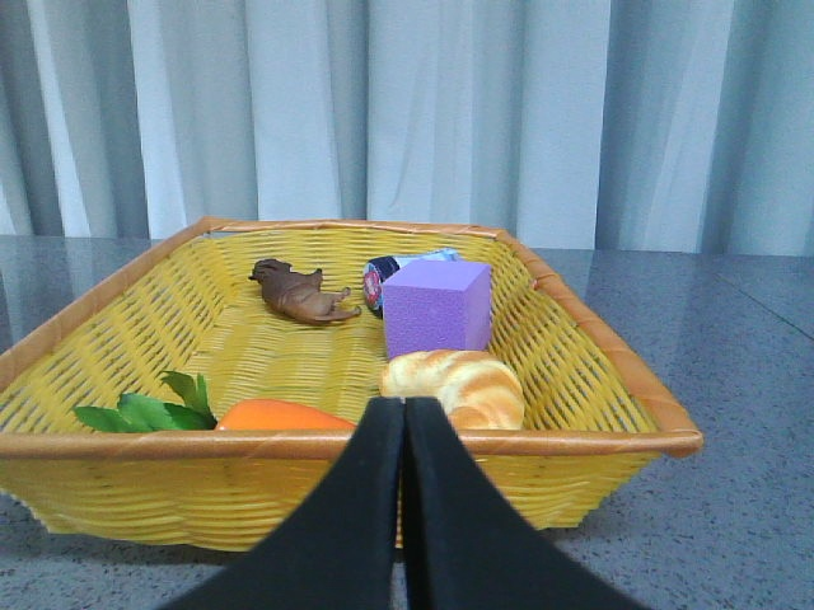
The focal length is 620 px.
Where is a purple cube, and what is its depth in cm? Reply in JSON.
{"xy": [436, 301], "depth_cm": 40.1}
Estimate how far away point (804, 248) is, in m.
0.715
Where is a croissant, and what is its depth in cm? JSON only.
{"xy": [478, 393], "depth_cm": 31.5}
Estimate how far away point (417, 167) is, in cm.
69.5
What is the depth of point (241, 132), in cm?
72.0
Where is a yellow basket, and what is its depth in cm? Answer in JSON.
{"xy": [179, 310], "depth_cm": 42.6}
